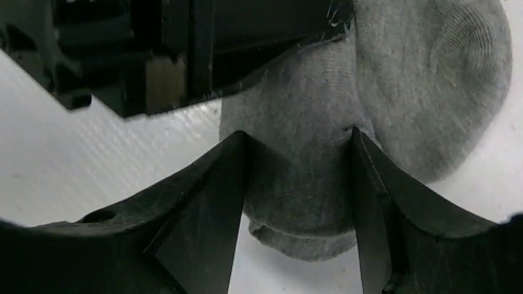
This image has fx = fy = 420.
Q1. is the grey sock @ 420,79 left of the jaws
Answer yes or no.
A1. No

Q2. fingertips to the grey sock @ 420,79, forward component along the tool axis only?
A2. 1.5 cm

